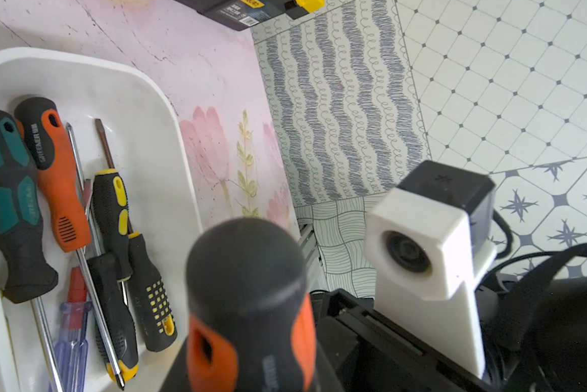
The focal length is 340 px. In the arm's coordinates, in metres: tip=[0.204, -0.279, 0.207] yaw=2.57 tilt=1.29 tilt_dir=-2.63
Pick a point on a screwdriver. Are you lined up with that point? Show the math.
Screwdriver: at (6, 173)
Going straight down, the gripper lands at: (3, 362)
Error right in the picture ≈ -0.017 m
Error up in the picture ≈ 0.090 m
Picture right, in the arm's axes = (cos(yaw), sin(yaw)) = (cos(2.57), sin(2.57)) = (-0.841, 0.541)
Picture up, in the arm's axes = (-sin(yaw), cos(yaw)) = (-0.541, -0.841)
Move = error right · picture right + error up · picture up = -0.017 · (-0.841, 0.541) + 0.090 · (-0.541, -0.841) = (-0.034, -0.085) m
Target = tip + move = (0.204, -0.279) + (-0.034, -0.085) = (0.170, -0.364) m
Distance to move = √((-0.034)² + (-0.085)²) = 0.092 m
Lined up (within 0.02 m)? 0.092 ≥ 0.02, so no
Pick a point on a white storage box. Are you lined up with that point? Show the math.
White storage box: at (93, 89)
Going straight down, the gripper lands at: (3, 362)
Error right in the picture ≈ 0.018 m
Error up in the picture ≈ 0.177 m
Picture right, in the arm's axes = (cos(yaw), sin(yaw)) = (cos(2.57), sin(2.57)) = (-0.841, 0.541)
Picture up, in the arm's axes = (-sin(yaw), cos(yaw)) = (-0.541, -0.841)
Move = error right · picture right + error up · picture up = 0.018 · (-0.841, 0.541) + 0.177 · (-0.541, -0.841) = (-0.111, -0.139) m
Target = tip + move = (0.204, -0.279) + (-0.111, -0.139) = (0.093, -0.418) m
Distance to move = √((-0.111)² + (-0.139)²) = 0.178 m
Lined up (within 0.02 m)? 0.178 ≥ 0.02, so no
